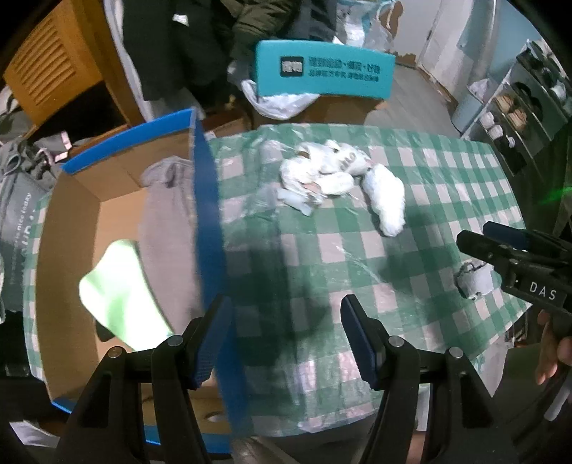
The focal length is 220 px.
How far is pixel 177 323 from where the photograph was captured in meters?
0.184

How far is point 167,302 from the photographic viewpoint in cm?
18.9

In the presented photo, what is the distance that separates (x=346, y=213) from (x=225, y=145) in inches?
7.75

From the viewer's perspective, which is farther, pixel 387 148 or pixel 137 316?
pixel 387 148

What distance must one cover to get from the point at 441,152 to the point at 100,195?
608 millimetres

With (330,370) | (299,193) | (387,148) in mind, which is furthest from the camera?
(387,148)

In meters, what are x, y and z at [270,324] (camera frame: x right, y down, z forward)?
(-0.015, 0.088, 0.218)

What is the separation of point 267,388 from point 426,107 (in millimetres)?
1530

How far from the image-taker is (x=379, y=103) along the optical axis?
48.6 centimetres

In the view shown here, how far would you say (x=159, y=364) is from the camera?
0.058 m

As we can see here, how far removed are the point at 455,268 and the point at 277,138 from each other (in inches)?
13.01

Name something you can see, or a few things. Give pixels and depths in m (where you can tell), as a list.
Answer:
- cardboard box (72, 221)
- grey folded garment (166, 228): 0.208 m
- light green cloth (122, 296): 0.182 m

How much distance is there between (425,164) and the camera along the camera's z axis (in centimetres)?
31.1

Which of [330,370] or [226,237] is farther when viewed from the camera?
[226,237]

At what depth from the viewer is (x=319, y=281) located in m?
0.235

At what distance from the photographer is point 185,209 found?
0.709ft

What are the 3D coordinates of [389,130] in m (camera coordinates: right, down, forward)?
(0.179, -0.187, 0.309)

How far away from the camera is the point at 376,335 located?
77mm
